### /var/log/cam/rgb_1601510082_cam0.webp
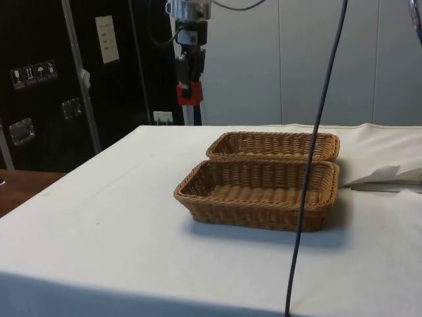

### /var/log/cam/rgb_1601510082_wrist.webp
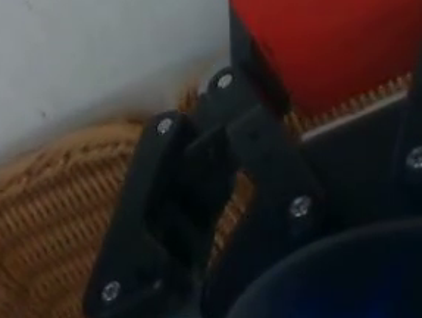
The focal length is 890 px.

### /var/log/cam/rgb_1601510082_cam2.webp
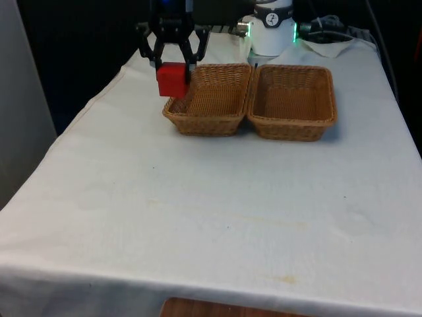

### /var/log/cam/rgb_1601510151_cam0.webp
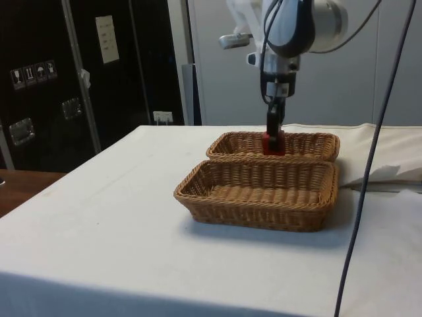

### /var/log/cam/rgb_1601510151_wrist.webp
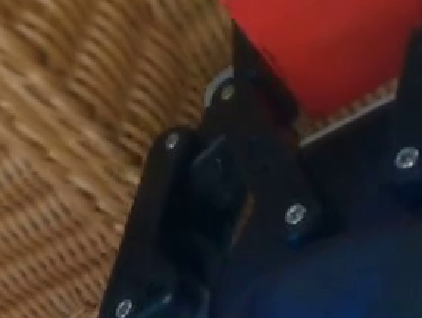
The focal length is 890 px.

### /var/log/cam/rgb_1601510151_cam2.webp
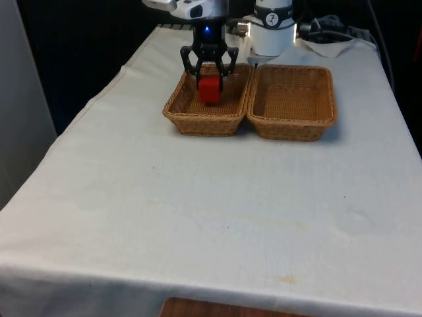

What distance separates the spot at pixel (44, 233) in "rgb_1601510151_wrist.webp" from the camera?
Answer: 15.7 inches
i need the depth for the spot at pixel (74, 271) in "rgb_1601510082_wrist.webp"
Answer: 22.3 inches
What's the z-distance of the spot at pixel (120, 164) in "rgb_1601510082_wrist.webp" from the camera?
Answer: 20.2 inches
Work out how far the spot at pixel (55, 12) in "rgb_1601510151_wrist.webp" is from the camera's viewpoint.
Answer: 11.1 inches
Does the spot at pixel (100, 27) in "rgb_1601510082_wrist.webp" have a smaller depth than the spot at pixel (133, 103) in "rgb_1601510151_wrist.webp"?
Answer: No
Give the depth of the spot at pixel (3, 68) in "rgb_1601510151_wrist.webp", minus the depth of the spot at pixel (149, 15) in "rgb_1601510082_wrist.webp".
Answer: -7.6 inches
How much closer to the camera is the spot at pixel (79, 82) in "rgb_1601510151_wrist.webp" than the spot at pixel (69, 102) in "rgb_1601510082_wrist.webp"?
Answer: 8.5 inches
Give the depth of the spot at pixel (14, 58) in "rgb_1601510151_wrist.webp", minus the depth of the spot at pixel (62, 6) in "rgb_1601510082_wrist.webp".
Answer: -7.7 inches
